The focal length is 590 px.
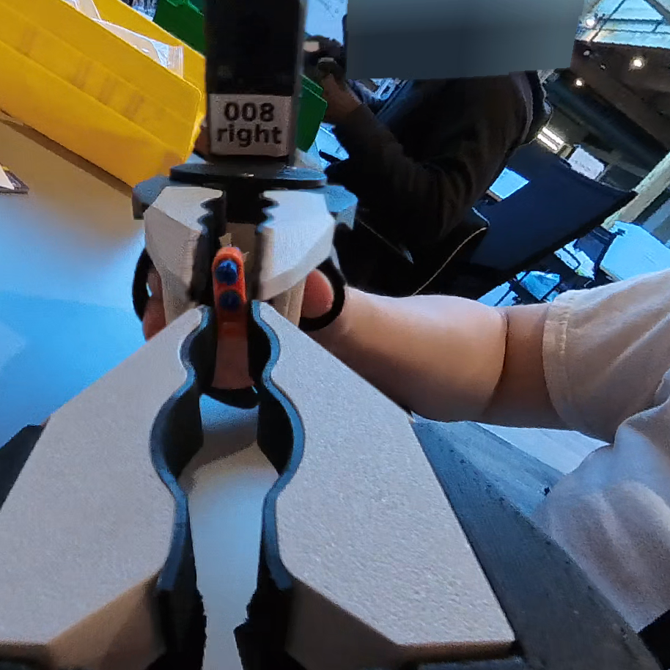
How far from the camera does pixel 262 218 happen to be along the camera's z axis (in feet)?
0.672

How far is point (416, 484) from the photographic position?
86mm

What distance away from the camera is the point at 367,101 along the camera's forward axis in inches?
48.81

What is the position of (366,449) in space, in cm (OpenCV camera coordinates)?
(0.4, 1.8, 9.2)

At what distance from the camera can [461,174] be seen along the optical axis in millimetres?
1140

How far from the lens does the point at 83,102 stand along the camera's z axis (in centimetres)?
46.9

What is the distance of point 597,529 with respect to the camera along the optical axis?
339 mm

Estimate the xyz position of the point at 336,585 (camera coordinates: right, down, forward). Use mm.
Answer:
(0, 30, 70)

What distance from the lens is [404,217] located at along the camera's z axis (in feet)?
3.704

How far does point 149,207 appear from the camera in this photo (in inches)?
8.11

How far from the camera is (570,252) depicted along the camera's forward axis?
13.333ft

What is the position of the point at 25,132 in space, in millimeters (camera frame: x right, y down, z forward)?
(-259, -168, 463)
